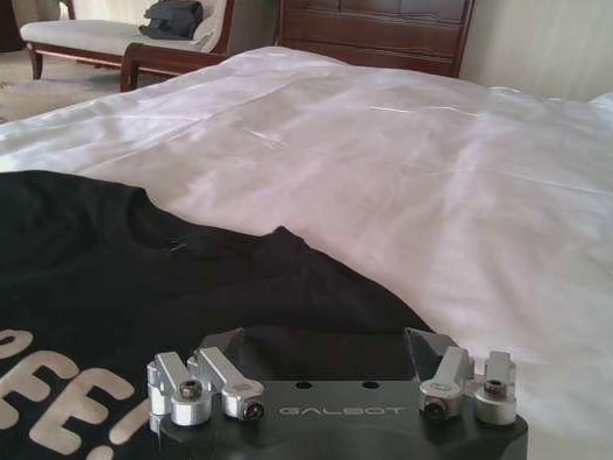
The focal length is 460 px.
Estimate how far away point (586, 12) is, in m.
2.671
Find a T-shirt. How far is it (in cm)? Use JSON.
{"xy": [70, 281], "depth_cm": 35.5}
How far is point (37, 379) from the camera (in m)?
0.280
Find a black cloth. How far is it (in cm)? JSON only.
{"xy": [176, 19], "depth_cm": 302.8}
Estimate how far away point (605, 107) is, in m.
1.181
